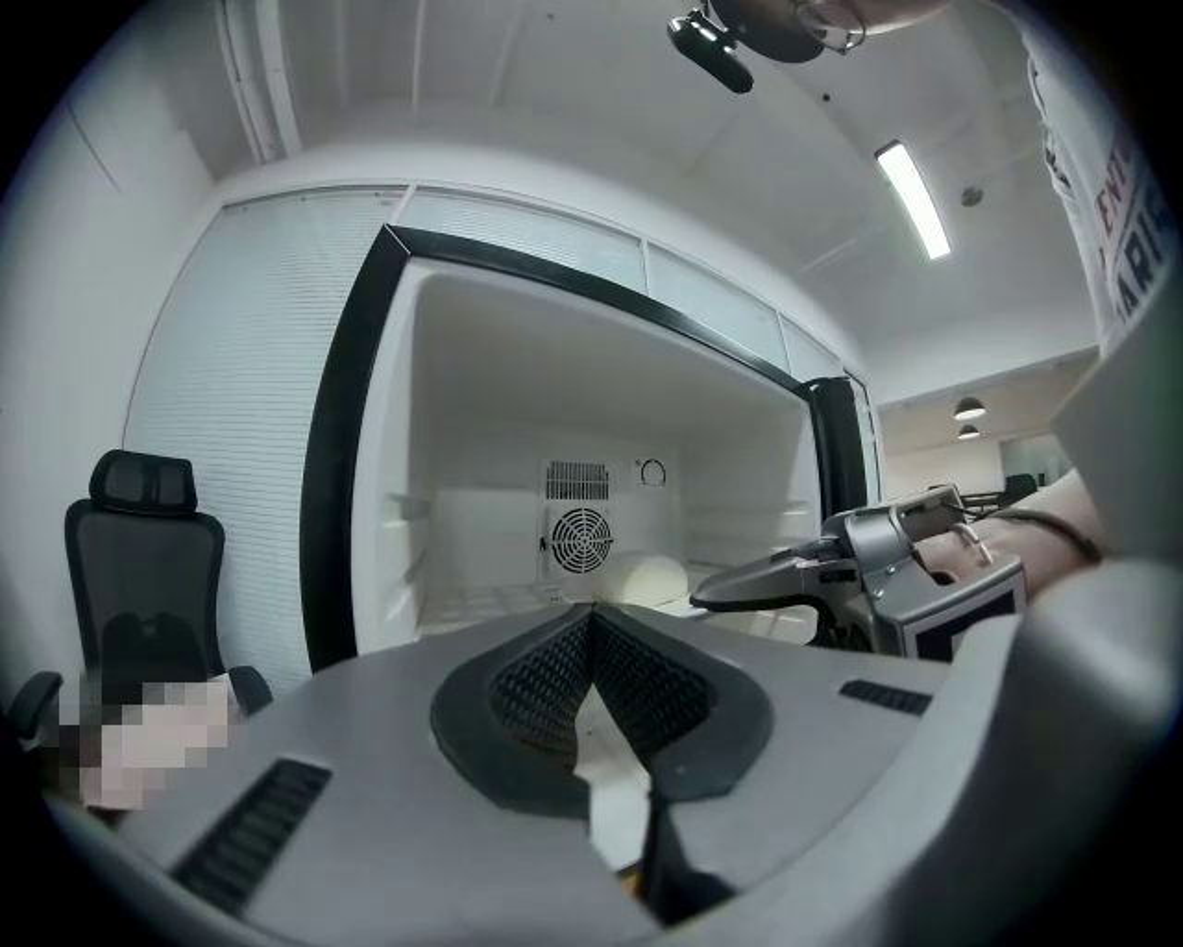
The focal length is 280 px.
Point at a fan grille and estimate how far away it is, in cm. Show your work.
Location: (579, 542)
Endpoints: (557, 563), (603, 517)
Size in pixels = √((603 - 557)² + (563 - 517)²) = 65 px
Actual size ≈ 7.9 cm
Distance from the camera = focal length · actual size / size in pixels = 280 · 7.9 / 65 = 34.0 cm
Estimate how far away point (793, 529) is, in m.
0.258
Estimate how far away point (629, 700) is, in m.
0.081
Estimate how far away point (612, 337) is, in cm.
15.7
